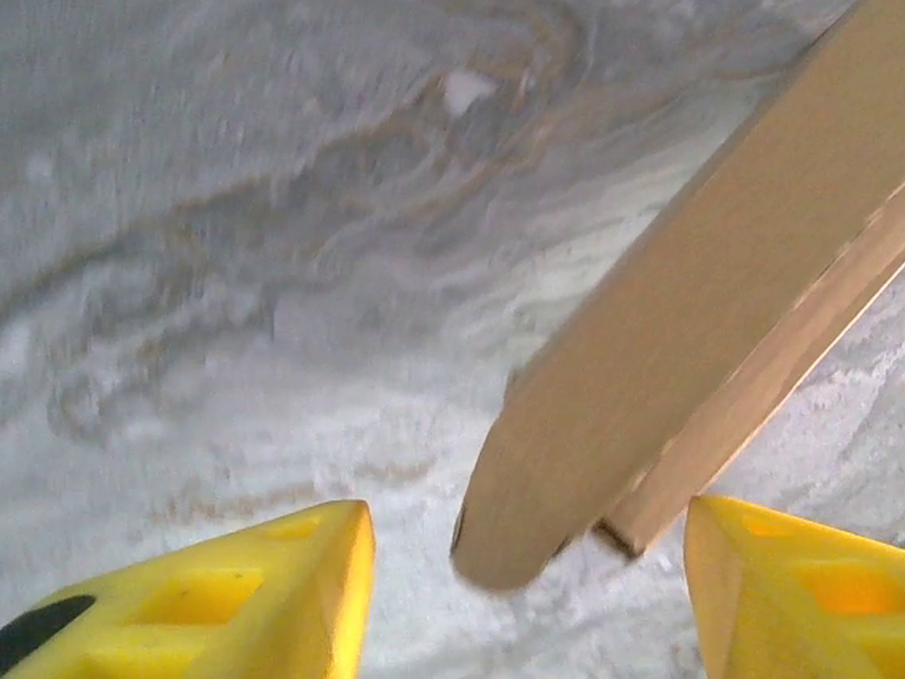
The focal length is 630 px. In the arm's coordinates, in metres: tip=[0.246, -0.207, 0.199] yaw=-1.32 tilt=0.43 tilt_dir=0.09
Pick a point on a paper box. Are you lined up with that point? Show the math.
Paper box: pixel (749, 265)
Going straight down, the gripper lands at: (516, 476)
Gap right in the picture ≈ 0.041 m
Gap up in the picture ≈ 0.040 m
Picture right, in the arm's axes = (cos(yaw), sin(yaw)) = (cos(-1.32), sin(-1.32)) = (0.248, -0.969)
Picture up, in the arm's axes = (-sin(yaw), cos(yaw)) = (0.969, 0.248)
Move = gap right × picture right + gap up × picture up = 0.041 × (0.248, -0.969) + 0.040 × (0.969, 0.248) = (0.049, -0.030) m
Goal = tip + move = (0.246, -0.207) + (0.049, -0.030) = (0.295, -0.237) m
Distance to move = √(0.049² + (-0.030)²) = 0.057 m
Lined up (within 0.02 m)? 0.057 ≥ 0.02, so no
